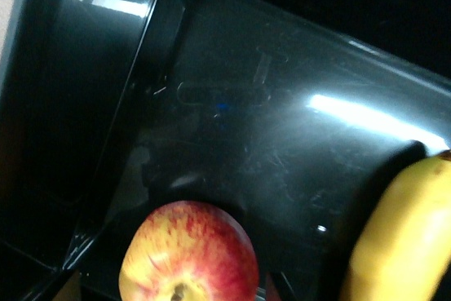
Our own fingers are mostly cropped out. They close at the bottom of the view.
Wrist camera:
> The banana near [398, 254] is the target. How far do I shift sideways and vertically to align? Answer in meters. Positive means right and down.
(0.117, -0.017)
